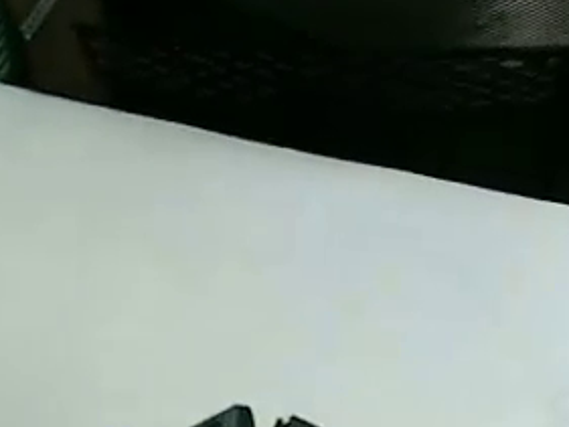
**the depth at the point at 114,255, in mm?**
436

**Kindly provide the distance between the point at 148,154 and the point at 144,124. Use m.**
0.022

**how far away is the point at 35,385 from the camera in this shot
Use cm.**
38.9

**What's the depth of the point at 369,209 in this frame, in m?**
0.461

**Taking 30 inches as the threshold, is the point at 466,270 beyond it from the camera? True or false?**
false

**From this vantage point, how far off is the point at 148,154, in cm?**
47.8

